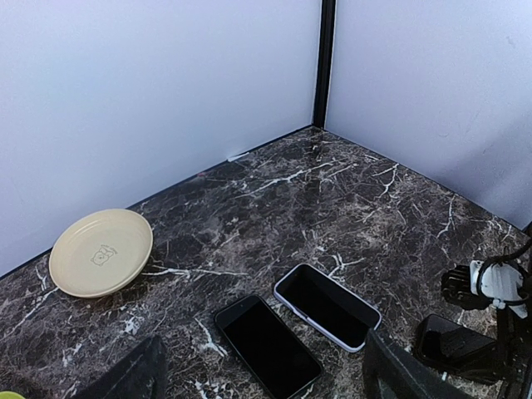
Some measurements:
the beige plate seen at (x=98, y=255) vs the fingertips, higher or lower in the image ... Higher.
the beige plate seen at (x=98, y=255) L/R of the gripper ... Left.
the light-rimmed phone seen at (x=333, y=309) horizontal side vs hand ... Right.
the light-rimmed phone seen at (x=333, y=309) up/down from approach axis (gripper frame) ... 19.7 cm down.
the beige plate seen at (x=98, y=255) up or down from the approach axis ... Down.
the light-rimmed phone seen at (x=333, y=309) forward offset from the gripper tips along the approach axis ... 21.0 cm.
